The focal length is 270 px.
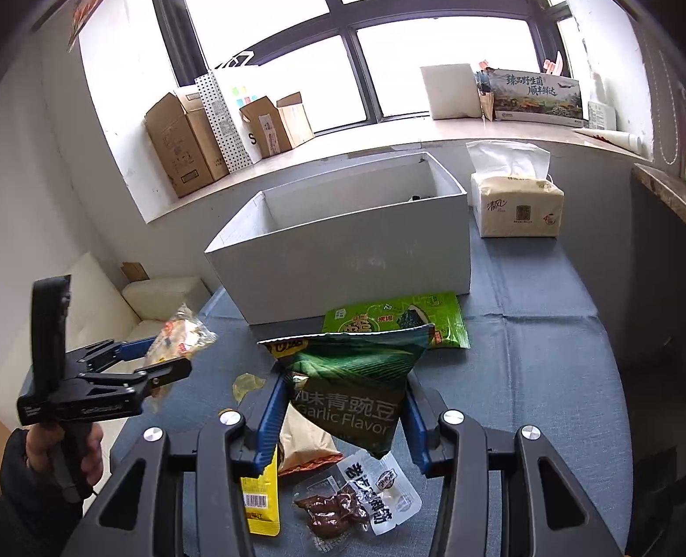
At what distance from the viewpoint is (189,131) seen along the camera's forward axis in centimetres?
69.6

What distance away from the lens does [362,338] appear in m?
0.10

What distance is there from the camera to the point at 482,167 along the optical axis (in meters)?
0.34

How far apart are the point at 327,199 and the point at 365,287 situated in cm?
21.2

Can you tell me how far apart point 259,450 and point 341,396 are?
3.6 centimetres

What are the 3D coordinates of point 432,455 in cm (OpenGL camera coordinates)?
(2.5, -4.9, -6.0)

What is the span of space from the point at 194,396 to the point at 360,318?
0.22 meters

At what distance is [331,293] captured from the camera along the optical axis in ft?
0.98

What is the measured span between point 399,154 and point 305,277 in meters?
0.31

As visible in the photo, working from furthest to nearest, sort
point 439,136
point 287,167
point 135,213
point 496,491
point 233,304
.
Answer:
point 135,213 > point 287,167 > point 439,136 > point 233,304 > point 496,491

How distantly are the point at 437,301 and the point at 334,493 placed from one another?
0.21m

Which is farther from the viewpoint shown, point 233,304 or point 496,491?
point 233,304

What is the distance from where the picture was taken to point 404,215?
237 millimetres

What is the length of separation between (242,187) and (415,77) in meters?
0.75

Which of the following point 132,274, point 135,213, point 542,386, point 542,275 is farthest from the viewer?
point 132,274

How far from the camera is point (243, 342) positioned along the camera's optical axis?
0.32 meters

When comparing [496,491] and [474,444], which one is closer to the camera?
[474,444]

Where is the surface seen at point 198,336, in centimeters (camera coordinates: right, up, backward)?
(-13.1, -5.1, -21.5)

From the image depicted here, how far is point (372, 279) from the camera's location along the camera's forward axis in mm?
283

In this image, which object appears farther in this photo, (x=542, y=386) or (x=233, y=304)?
(x=233, y=304)

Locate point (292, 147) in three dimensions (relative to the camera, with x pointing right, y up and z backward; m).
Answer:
(-0.166, 0.440, -0.813)

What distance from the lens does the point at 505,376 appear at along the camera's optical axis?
19.2 centimetres

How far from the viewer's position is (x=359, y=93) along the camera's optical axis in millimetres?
833
